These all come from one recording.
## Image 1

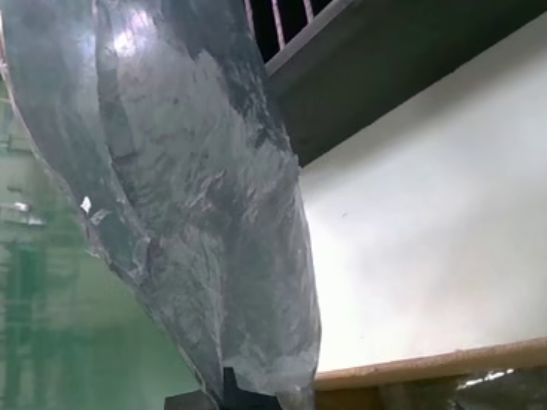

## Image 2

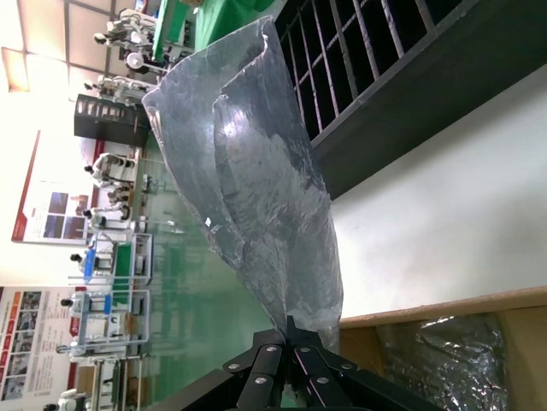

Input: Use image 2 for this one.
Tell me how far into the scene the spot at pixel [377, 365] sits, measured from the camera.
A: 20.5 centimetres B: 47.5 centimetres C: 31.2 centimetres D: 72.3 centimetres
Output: B
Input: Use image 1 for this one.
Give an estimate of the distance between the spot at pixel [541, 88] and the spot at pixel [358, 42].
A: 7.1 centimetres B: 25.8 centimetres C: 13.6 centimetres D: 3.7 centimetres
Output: C
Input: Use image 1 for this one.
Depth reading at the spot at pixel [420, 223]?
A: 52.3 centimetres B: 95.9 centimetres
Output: A
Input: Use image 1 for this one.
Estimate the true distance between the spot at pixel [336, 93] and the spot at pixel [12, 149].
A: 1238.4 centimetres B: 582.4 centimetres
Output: B
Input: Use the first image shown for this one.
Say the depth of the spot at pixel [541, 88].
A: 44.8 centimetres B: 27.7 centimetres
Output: A
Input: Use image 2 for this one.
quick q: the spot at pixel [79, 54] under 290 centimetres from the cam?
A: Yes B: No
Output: B
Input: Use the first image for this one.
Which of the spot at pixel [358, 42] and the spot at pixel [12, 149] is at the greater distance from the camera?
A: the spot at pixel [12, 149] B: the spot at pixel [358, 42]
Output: A
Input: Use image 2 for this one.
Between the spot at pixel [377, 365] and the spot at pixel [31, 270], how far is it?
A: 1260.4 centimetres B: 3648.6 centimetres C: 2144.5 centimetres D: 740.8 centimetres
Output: D
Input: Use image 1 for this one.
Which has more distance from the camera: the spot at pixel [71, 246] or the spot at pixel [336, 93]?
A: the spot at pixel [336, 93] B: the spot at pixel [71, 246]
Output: B
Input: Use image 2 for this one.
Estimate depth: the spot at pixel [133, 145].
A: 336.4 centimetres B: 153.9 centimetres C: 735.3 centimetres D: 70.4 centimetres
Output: C
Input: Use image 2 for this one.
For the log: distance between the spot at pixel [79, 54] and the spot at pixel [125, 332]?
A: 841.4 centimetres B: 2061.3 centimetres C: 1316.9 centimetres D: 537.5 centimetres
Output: D
